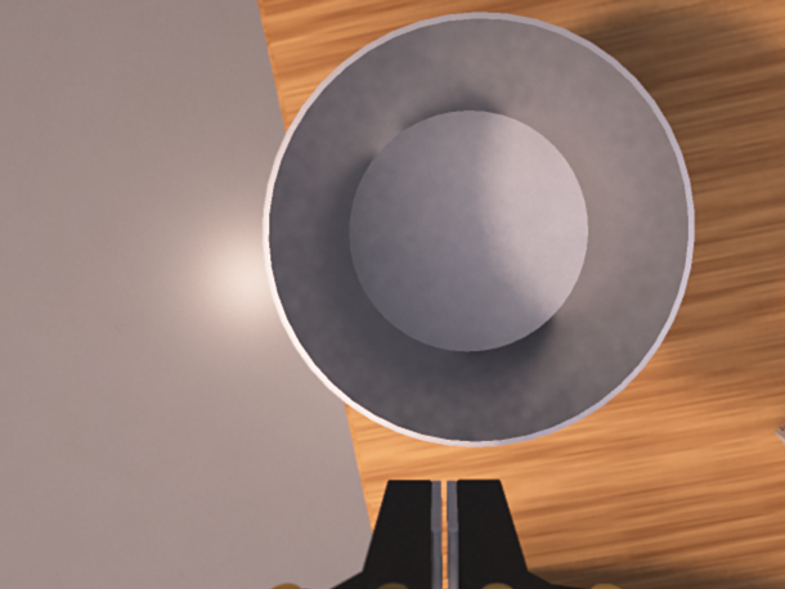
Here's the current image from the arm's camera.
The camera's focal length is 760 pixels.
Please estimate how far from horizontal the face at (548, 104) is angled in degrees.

81 deg

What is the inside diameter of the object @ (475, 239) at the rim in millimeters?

91 millimeters

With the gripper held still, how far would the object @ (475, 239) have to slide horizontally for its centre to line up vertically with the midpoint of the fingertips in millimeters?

54 millimeters

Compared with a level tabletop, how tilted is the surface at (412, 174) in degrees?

0 deg

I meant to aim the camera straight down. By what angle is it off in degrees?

7 deg

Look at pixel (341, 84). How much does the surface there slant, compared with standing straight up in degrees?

3 deg

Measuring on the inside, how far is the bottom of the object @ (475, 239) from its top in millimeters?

70 millimeters

